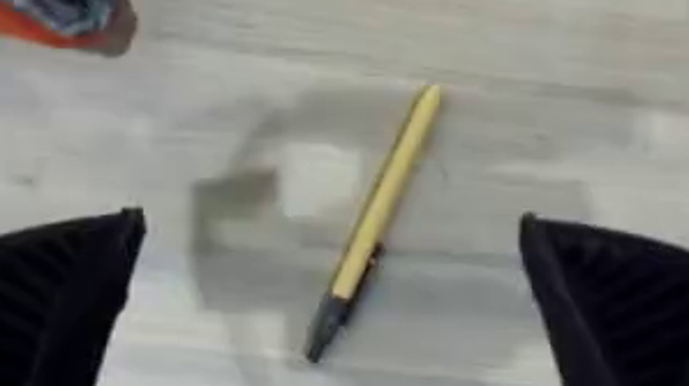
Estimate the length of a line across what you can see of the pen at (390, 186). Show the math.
True span ≈ 14.7 cm
Endpoints: (313, 362), (435, 85)
Apparent span = √((435 - 313)² + (362 - 85)²) = 303 px
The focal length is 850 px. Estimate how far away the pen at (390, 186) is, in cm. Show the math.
Depth = focal length × true span / apparent span = 850 × 14.7 / 303 = 41.2 cm
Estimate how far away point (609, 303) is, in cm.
14.5
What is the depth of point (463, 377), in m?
0.423
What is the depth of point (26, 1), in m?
0.334
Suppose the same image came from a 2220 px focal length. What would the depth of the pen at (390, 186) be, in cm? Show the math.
Depth = focal length × true span / apparent span = 2220 × 14.7 / 303 = 107.7 cm
